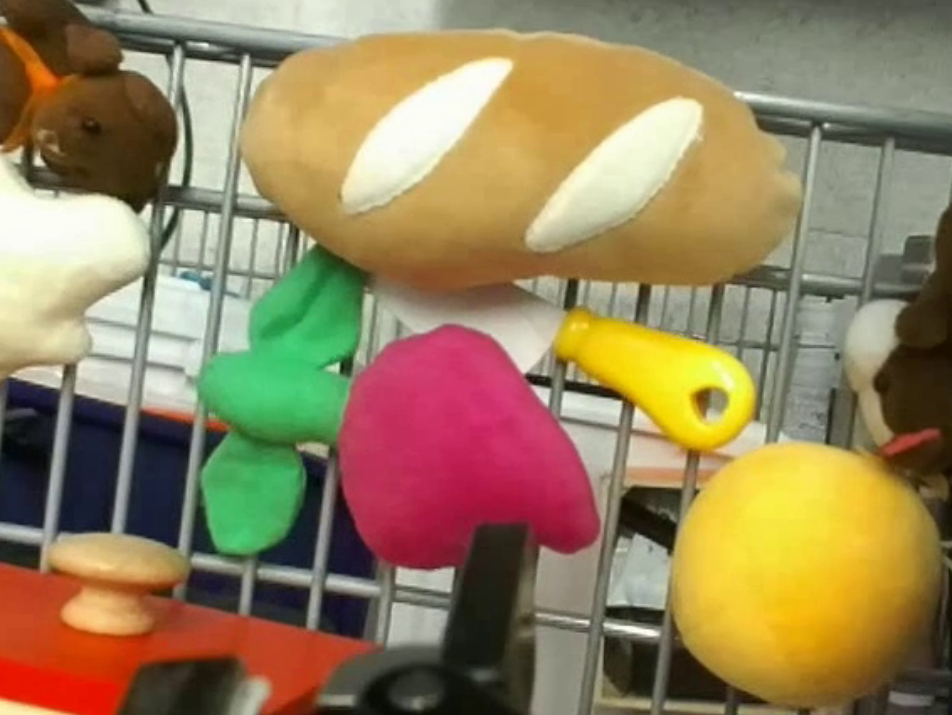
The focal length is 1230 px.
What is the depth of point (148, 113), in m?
0.33
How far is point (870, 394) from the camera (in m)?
0.31
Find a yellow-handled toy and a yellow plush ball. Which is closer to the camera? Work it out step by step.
Yellow-handled toy: pixel (661, 376), depth ≈ 32.7 cm
Yellow plush ball: pixel (809, 576), depth ≈ 28.6 cm
Compare the depths: 28.6 < 32.7
Closer to the camera: yellow plush ball
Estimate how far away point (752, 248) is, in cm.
31.0
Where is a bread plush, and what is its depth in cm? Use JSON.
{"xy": [518, 162], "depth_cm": 28.7}
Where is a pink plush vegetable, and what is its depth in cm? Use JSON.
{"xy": [460, 446], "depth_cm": 30.5}
